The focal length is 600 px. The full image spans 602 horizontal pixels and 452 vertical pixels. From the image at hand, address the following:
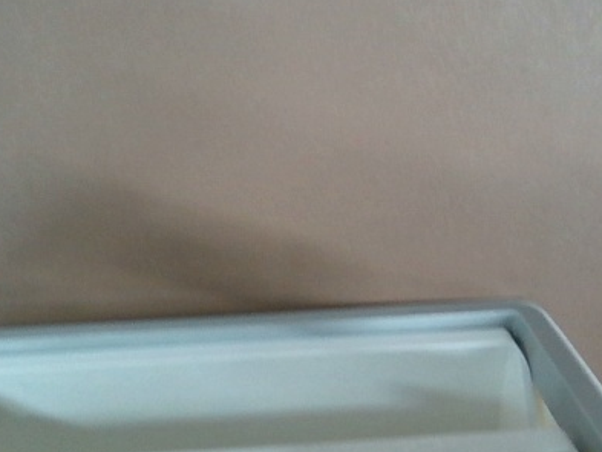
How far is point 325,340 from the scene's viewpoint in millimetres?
258

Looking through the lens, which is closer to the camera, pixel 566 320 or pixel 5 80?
pixel 5 80

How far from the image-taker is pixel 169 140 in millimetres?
247

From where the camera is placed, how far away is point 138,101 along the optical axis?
0.24 m

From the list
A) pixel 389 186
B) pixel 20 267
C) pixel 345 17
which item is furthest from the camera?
pixel 20 267

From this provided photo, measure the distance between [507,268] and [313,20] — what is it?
13.5 centimetres

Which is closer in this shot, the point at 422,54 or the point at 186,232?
the point at 422,54

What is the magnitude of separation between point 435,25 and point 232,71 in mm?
79

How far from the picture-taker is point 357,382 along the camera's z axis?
0.26 metres

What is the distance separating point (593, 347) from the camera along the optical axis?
0.28 metres

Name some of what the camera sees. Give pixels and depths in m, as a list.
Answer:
- open drawer (316, 331): 0.260 m

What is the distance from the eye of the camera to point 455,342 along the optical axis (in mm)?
250

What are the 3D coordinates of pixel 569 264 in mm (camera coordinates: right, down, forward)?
(122, 17, 260)

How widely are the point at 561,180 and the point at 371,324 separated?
102 millimetres

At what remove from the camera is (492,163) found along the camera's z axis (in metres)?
0.24

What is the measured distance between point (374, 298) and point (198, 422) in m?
0.10

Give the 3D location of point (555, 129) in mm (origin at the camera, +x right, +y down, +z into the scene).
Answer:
(104, -39, 238)

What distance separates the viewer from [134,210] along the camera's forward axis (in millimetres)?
258
